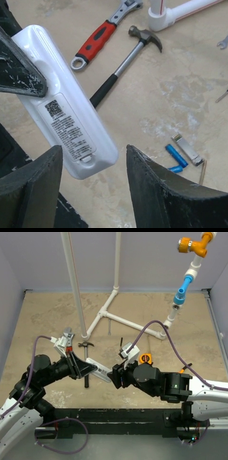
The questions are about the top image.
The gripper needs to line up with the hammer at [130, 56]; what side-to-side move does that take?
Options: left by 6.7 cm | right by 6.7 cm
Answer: right by 6.7 cm
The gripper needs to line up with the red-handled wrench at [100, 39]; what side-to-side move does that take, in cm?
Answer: Right by 1.1 cm
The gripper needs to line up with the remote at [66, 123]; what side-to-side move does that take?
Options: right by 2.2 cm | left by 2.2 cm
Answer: left by 2.2 cm
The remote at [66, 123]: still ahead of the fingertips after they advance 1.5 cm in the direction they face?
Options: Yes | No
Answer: Yes
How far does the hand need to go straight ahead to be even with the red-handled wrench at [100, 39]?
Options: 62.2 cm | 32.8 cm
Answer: 32.8 cm
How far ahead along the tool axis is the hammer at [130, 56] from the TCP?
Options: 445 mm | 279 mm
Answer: 279 mm
